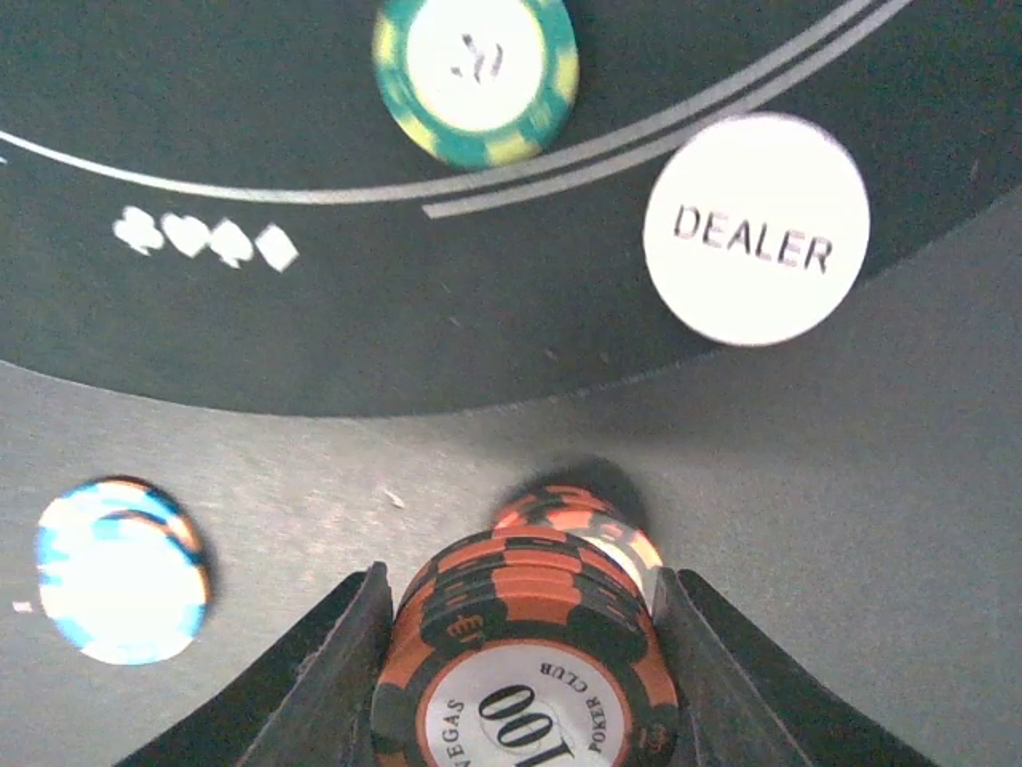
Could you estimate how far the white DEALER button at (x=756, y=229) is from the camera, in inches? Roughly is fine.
5 inches

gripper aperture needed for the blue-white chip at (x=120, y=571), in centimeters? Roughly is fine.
4 centimeters

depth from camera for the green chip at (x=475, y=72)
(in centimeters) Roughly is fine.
12 centimeters

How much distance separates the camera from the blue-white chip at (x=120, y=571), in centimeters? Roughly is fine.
15 centimeters

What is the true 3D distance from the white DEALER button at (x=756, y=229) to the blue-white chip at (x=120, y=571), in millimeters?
170 millimeters

